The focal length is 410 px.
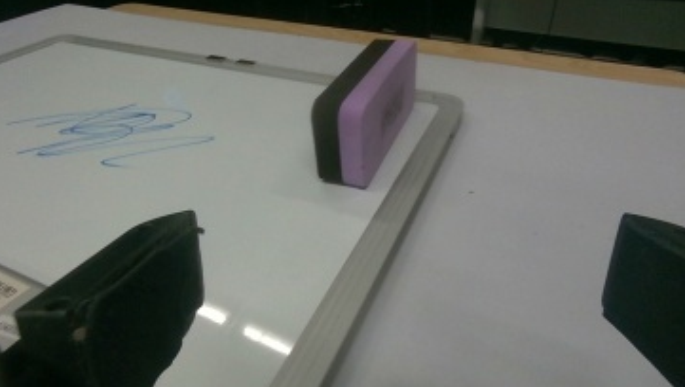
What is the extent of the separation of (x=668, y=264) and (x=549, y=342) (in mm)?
109

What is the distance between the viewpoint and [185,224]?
7.9 cm

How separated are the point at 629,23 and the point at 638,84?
1406mm

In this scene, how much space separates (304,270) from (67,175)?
0.17 meters

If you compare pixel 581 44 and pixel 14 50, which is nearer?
pixel 14 50

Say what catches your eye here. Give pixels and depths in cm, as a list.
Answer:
- whiteboard (243, 196): 23.7 cm

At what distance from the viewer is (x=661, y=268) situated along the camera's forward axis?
2.88 inches

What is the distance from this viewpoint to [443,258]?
205mm

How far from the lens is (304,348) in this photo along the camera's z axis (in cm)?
16.2

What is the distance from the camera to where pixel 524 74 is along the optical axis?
1.211 feet

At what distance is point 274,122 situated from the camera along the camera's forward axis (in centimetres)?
29.9

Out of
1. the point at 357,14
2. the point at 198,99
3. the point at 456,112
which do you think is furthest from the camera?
the point at 357,14

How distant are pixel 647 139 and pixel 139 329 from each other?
0.33 metres

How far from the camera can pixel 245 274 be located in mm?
194

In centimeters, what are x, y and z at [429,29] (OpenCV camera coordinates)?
(39.7, -74.5, 187.3)

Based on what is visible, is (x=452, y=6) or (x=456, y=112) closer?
(x=456, y=112)

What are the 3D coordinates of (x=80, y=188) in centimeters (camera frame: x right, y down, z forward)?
(-15.5, -0.3, 25.0)

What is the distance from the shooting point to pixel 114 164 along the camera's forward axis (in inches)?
10.60
